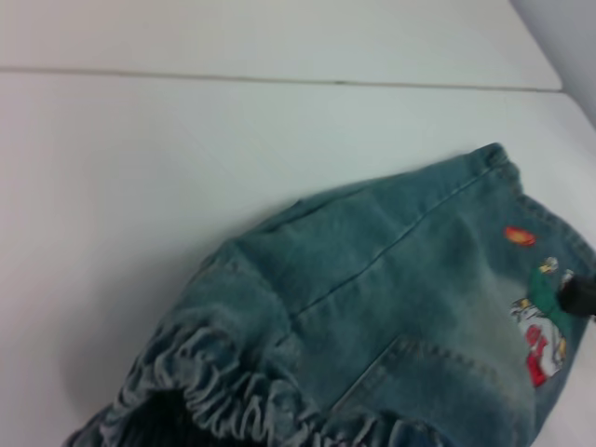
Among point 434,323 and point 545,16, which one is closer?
point 434,323

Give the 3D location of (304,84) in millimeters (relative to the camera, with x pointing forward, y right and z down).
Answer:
(491, 12, -123)

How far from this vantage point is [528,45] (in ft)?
2.723

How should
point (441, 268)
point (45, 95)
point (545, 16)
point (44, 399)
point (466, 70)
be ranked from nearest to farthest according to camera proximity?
point (44, 399) → point (45, 95) → point (441, 268) → point (466, 70) → point (545, 16)

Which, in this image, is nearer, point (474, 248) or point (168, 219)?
point (168, 219)

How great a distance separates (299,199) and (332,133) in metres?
0.094

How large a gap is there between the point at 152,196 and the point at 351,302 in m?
0.143

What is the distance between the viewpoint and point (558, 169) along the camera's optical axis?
2.218ft

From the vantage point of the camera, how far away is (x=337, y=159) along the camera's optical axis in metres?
0.464

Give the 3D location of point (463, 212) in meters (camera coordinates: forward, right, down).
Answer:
(0.488, 0.147, -0.011)

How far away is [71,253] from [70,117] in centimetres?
9.2

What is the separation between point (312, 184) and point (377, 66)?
201 millimetres

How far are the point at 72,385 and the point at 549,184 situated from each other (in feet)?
1.831

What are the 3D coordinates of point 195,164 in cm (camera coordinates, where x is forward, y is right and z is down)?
(38.0, -6.5, -4.1)

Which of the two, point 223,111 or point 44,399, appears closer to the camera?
point 44,399

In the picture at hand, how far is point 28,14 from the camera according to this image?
1.202ft

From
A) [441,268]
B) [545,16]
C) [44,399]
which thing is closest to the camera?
[44,399]

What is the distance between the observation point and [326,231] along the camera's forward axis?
0.387 metres

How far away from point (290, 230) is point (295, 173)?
7.5 centimetres

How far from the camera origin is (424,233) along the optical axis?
1.465ft

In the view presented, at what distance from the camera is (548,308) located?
1.584ft

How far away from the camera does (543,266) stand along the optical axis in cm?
51.1

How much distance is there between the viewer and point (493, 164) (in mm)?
555
